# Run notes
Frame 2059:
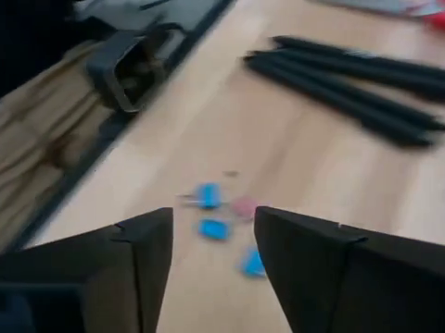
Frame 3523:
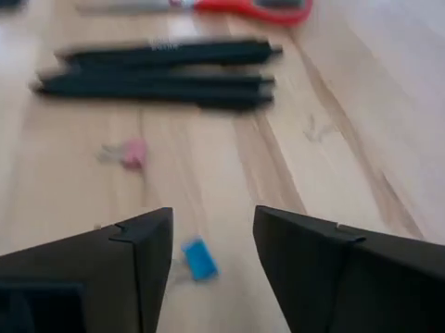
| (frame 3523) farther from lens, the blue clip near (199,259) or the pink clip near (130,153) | The pink clip. |
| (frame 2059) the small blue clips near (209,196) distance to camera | 0.19 metres. |
